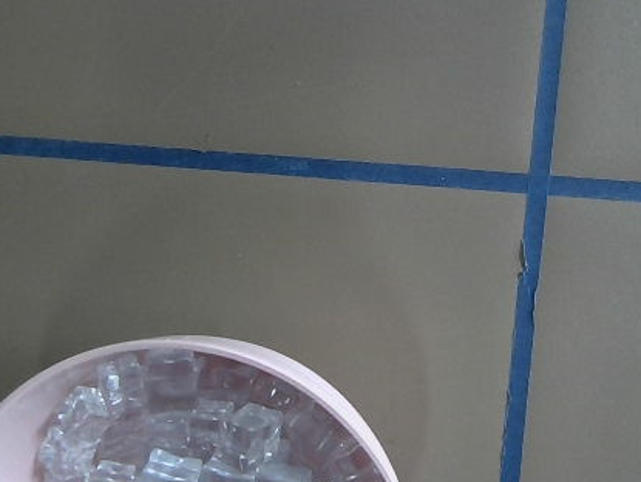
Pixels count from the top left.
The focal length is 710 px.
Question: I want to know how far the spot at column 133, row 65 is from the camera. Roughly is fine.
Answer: 37 centimeters

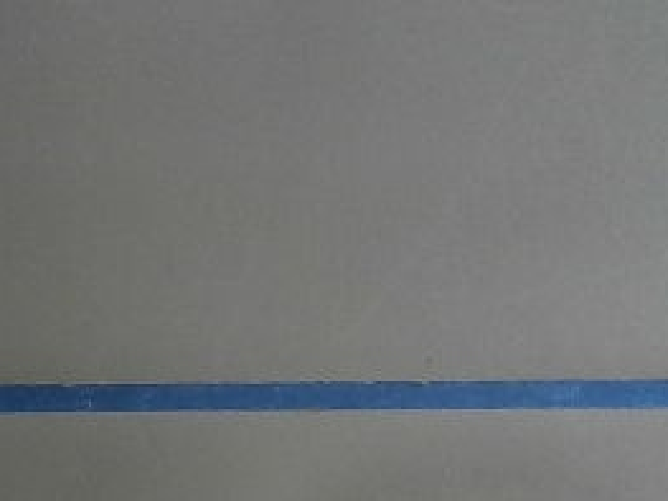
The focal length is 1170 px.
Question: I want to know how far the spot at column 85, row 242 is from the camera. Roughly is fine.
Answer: 41 centimeters

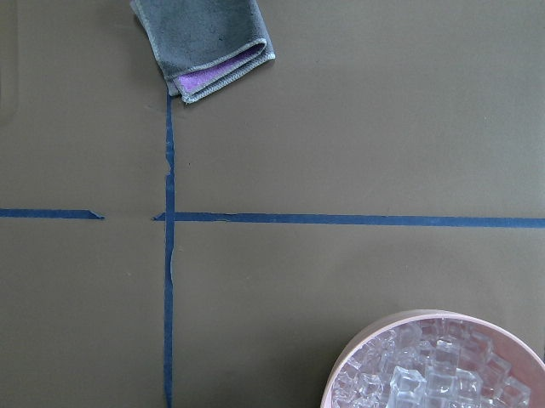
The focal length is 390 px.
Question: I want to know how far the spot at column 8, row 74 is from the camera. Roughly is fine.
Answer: 44 centimeters

